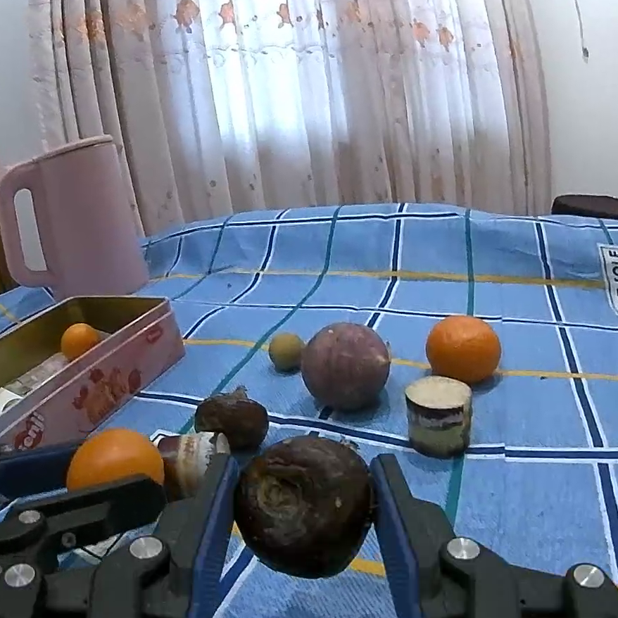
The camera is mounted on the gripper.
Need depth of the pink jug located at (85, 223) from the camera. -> 0.473 metres.
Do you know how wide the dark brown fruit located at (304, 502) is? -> 0.036 metres.
